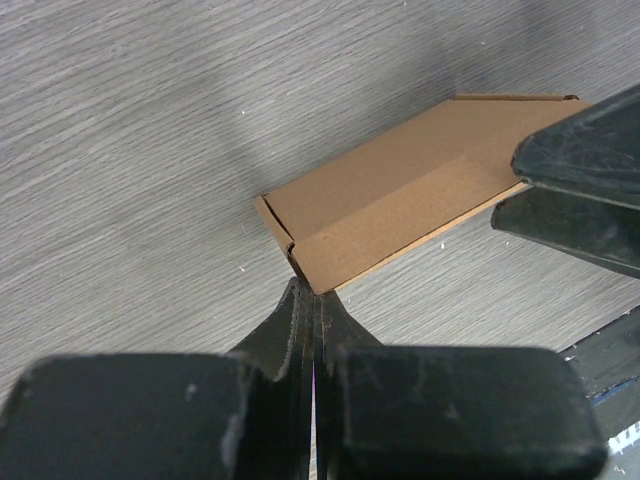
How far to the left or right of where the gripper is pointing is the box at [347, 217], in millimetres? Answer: Right 13 mm.
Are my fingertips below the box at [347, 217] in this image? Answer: Yes.
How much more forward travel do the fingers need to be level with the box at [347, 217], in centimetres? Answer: 1.7 cm.
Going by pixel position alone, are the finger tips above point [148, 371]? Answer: Yes.
